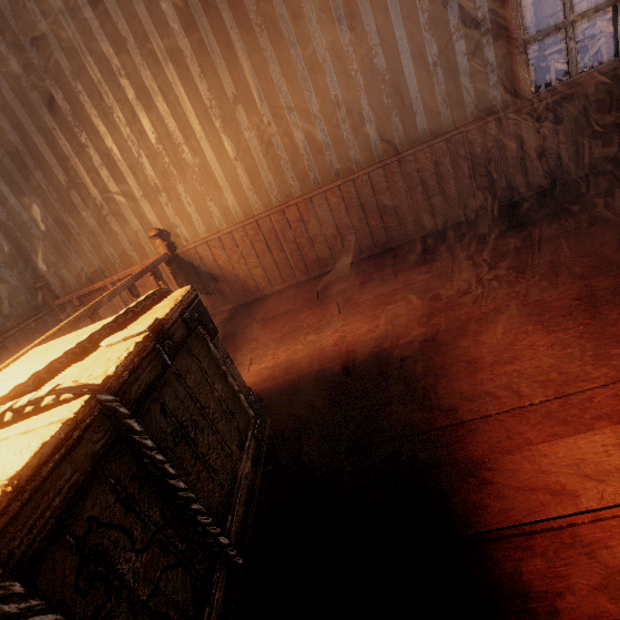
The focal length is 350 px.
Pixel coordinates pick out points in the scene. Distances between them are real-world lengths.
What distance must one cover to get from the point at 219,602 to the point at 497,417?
4.02 ft

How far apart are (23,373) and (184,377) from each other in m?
0.68

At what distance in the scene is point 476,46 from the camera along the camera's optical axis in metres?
3.22

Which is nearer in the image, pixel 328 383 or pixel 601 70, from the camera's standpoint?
pixel 328 383

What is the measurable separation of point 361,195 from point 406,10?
151 centimetres

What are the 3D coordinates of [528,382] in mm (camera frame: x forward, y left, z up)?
(1570, -951, -318)

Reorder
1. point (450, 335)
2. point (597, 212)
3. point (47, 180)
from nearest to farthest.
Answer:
point (450, 335) < point (597, 212) < point (47, 180)

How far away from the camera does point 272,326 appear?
10.6ft

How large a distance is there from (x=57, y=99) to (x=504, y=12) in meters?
4.09

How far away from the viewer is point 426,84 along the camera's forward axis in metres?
3.33

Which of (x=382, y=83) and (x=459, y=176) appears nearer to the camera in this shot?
(x=382, y=83)

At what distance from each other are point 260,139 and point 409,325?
95.4 inches

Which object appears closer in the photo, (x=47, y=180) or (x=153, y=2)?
(x=153, y=2)

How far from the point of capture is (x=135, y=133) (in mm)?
3526

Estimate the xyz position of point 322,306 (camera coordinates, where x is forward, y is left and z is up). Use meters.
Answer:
(3.20, -0.11, 0.02)

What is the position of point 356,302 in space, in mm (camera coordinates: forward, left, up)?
(2972, -385, 58)

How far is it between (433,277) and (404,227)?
1145 millimetres

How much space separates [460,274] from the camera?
2.71m

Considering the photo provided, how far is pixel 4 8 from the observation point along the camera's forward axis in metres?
3.14

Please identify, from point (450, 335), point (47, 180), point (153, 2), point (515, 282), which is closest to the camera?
point (450, 335)

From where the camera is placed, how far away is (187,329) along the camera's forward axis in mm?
1496

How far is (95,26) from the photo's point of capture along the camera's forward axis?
3.19 m

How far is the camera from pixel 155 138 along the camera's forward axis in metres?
3.54
